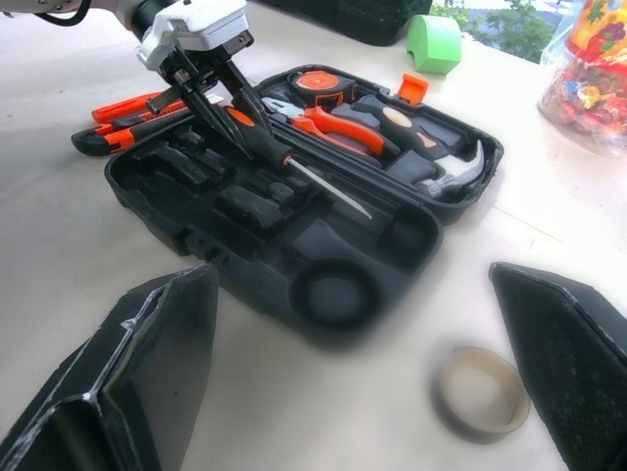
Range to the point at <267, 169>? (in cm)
31 cm.
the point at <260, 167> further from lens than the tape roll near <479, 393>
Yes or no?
Yes.
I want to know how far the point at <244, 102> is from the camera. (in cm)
32 cm.
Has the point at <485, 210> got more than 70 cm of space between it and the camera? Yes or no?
No.
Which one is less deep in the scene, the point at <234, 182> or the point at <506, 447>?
The point at <506, 447>.
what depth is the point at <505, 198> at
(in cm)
33 cm.
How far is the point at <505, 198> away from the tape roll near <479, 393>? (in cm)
18 cm.
